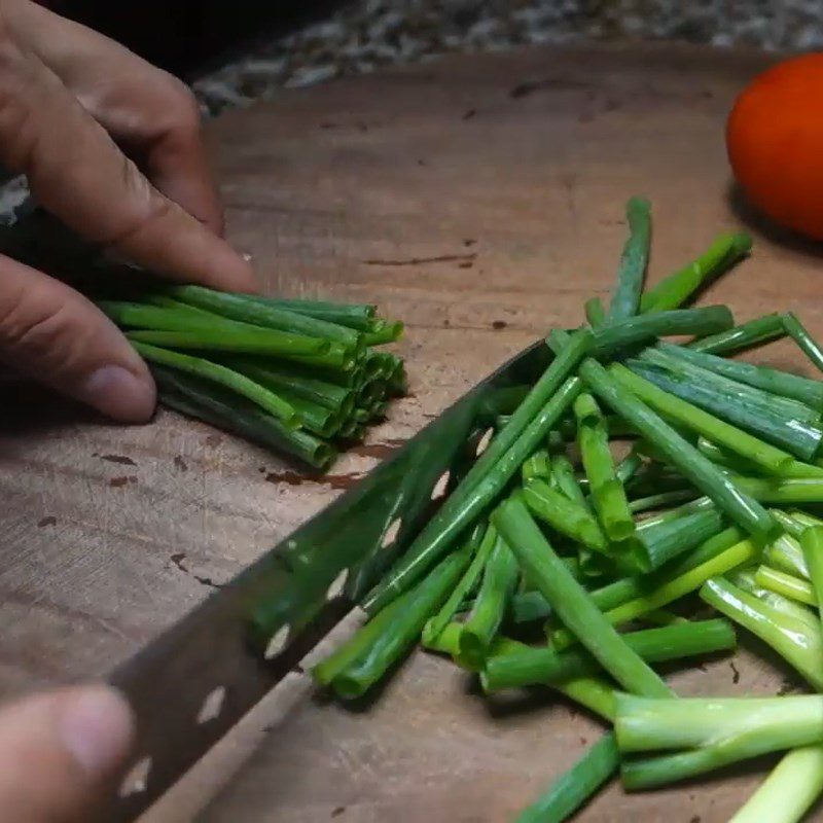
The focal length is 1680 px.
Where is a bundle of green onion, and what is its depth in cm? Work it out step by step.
Position in the image: (266, 363)
Endpoints: (98, 303), (400, 394)
Size in the image = √((400 − 98)² + (394 − 303)²) = 315 px
Actual size ≈ 7.1 cm
Depth = focal length × actual size ÷ size in the image = 1680 × 7.1 ÷ 315 = 37.9 cm
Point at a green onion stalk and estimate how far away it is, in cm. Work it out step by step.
Position in the image: (572, 600)
Endpoints: (498, 509), (658, 694)
Size in the image = √((658 − 498)² + (694 − 509)²) = 245 px
Actual size ≈ 4.6 cm
Depth = focal length × actual size ÷ size in the image = 1680 × 4.6 ÷ 245 = 31.5 cm
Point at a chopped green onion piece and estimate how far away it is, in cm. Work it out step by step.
Position in the image: (490, 471)
Endpoints: (372, 611), (591, 335)
Size in the image = √((591 − 372)² + (611 − 335)²) = 352 px
Actual size ≈ 7.3 cm
Depth = focal length × actual size ÷ size in the image = 1680 × 7.3 ÷ 352 = 34.8 cm
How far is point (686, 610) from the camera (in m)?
0.336
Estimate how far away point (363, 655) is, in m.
0.325
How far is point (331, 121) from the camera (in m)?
0.494
